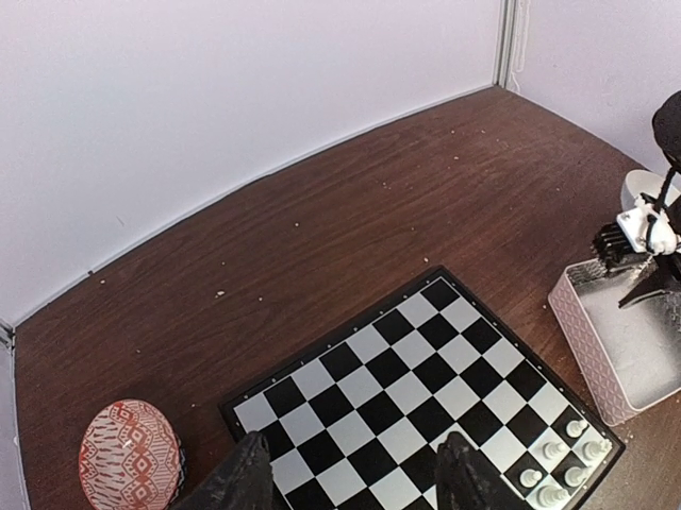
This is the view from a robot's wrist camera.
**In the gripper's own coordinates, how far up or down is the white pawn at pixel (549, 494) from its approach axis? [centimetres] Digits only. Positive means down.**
18.4

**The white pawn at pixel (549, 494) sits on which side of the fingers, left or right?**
right

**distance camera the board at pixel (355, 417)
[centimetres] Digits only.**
29.7

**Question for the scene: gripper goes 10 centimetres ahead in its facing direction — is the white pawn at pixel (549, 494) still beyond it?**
No

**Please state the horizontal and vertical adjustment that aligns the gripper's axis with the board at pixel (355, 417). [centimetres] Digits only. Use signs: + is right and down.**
0.3, 15.7

